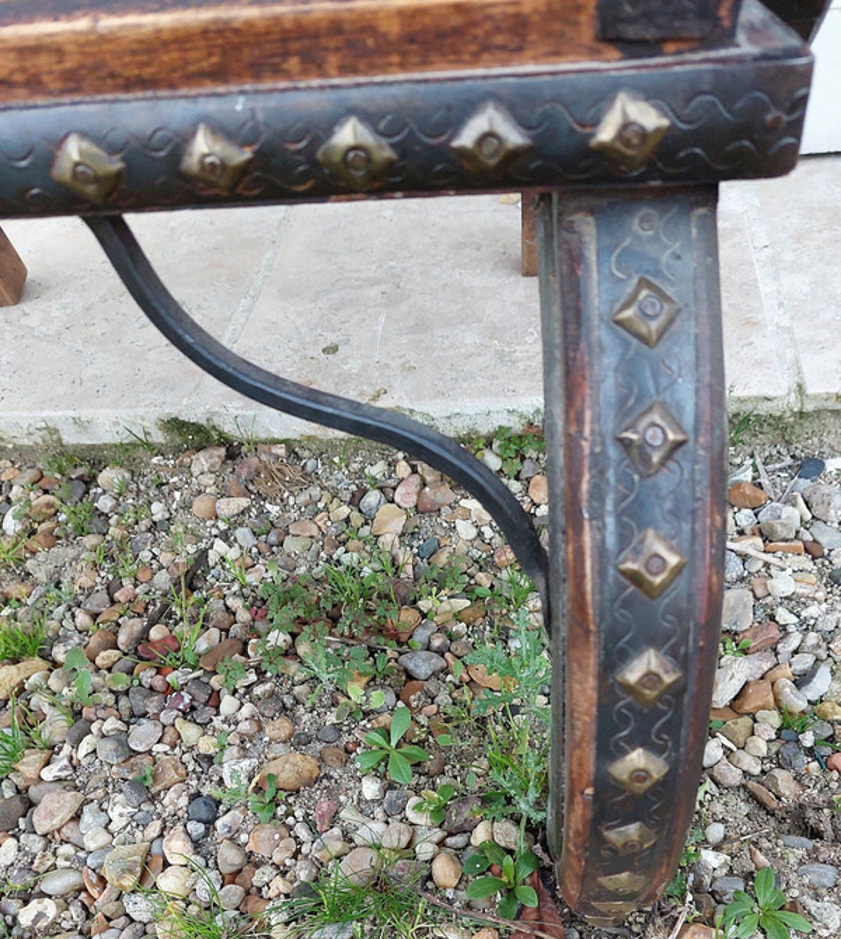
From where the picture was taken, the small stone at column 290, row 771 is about 937 millimetres away.
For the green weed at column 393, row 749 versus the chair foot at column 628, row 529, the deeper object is the green weed.
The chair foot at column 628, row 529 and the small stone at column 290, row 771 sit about 416 millimetres from each other.
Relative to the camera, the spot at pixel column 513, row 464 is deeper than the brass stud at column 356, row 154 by 572 millimetres.
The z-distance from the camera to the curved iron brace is 684 millimetres.
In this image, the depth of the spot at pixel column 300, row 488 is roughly 1164 millimetres.
